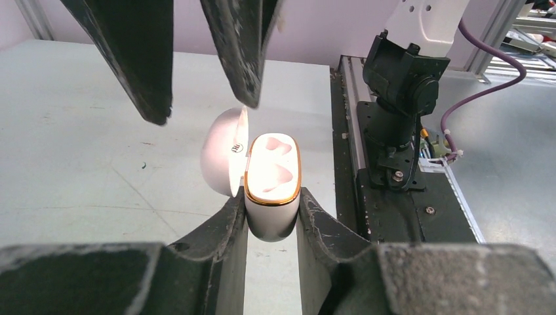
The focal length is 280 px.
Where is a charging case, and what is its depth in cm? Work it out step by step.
Pixel: (267, 164)
Opposite edges: (214, 122), (296, 212)
Size in pixels = √((296 - 214)² + (212 - 122)²) = 122 px
Physical size ≈ 4.7 cm
Distance from the camera = focal length × physical size / size in pixels = 280 × 4.7 / 122 = 10.8 cm
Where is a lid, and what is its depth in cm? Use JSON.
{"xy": [225, 147], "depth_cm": 10.2}
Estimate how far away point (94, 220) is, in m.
0.305
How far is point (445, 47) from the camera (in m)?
0.296
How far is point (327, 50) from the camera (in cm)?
65.5
